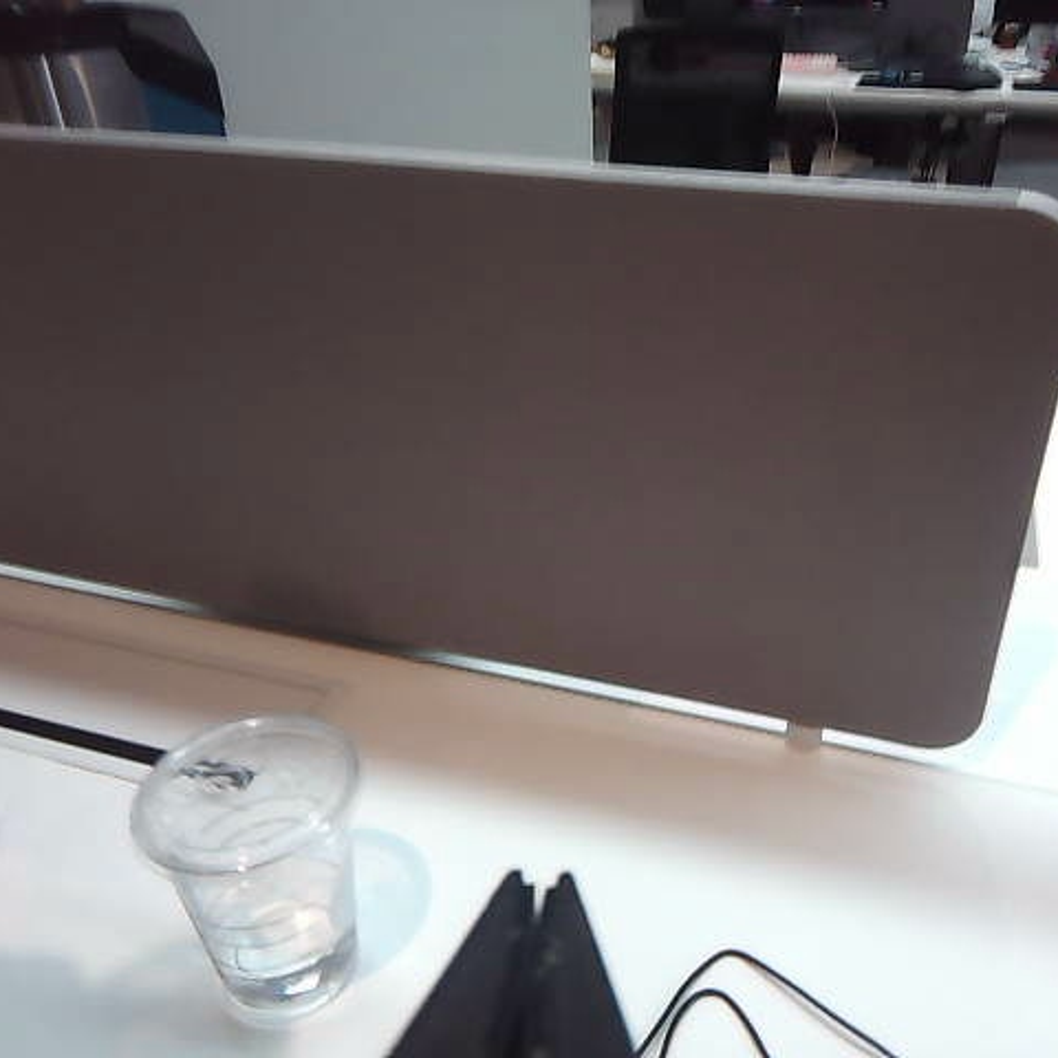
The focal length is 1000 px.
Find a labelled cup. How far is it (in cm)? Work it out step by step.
Location: (258, 862)
Edges: (159, 869), (353, 869)
Size in pixels = 353 − 159 = 194 px
Actual size ≈ 8.8 cm
Distance from the camera = focal length × actual size / size in pixels = 1000 × 8.8 / 194 = 45.4 cm
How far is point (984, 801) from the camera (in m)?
0.607
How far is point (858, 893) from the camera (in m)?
0.549
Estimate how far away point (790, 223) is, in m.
0.478
